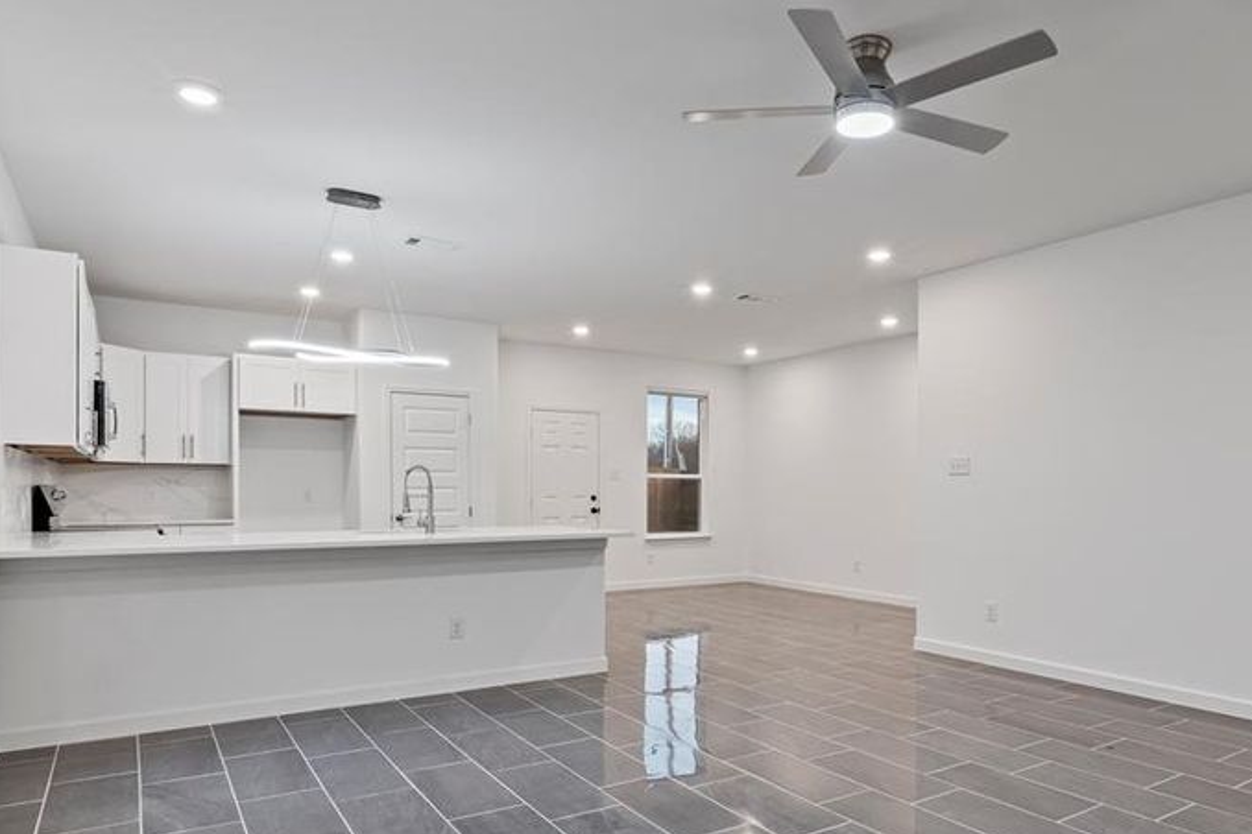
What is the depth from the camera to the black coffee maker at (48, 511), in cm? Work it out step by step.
Opposite edges: (48, 485), (48, 532)
Actual span across the line of sight ≈ 33.2 cm
Span in the image = 532 - 485 = 47 px
Focal length ≈ 810 px
Depth = focal length × actual span / span in the image = 810 × 33.2 / 47 = 572.2 cm
